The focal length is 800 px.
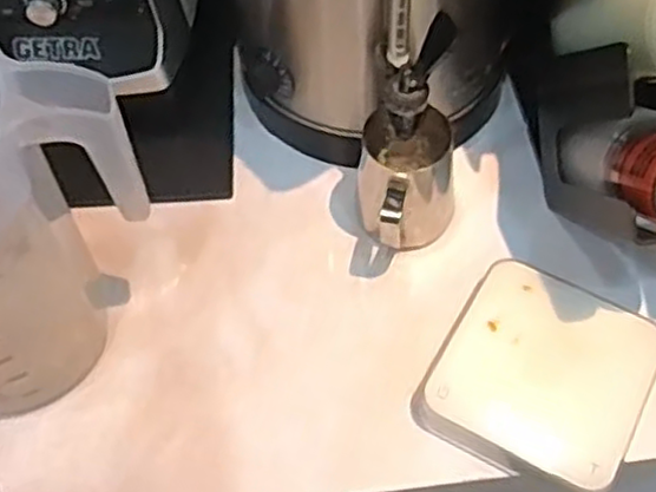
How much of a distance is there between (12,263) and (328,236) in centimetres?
29.1

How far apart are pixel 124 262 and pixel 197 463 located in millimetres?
191

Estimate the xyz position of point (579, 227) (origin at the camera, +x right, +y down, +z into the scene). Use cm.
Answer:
(23.9, -1.8, 73.0)

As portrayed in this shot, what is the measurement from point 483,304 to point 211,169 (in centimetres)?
29.2

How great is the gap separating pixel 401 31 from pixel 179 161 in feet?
0.879

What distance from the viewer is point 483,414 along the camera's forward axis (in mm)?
599

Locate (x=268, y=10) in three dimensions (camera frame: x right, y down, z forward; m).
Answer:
(-0.050, -0.207, 0.710)

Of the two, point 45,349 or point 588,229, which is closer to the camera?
point 45,349

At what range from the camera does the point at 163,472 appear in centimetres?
62.6

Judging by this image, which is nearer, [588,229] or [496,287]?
[496,287]

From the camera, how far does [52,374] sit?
633 millimetres

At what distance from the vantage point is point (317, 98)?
0.748 metres

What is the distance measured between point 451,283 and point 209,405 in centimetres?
22.6

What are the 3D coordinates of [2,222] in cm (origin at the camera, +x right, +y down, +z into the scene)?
(-18.5, -1.4, 48.9)

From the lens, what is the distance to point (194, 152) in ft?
2.528

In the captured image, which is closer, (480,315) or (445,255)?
(480,315)

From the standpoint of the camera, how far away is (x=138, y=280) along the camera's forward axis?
2.331ft

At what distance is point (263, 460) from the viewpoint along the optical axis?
2.039ft

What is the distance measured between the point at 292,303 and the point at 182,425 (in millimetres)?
133

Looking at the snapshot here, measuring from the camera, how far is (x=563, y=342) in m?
0.625

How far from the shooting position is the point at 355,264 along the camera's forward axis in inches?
28.12
